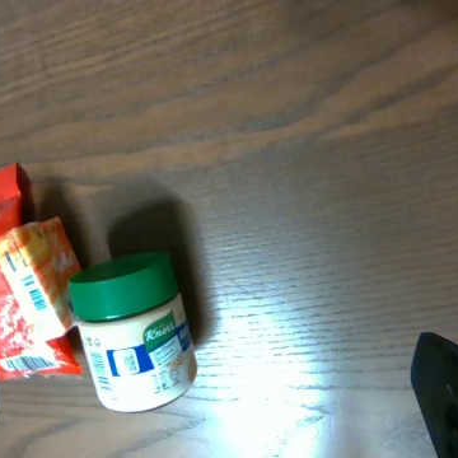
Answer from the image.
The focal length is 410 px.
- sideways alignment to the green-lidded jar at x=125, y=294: 39 mm left.
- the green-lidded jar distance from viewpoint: 232 mm.
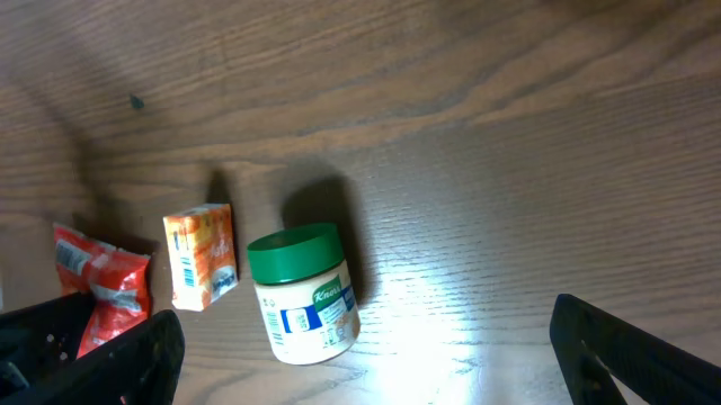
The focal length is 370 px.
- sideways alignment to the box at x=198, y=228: 120 mm left.
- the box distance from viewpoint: 275 mm.
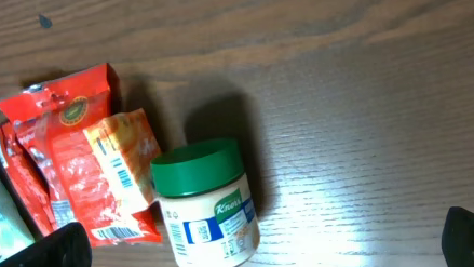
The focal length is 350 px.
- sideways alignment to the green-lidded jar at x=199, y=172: 39 mm left.
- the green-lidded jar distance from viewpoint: 232 mm.
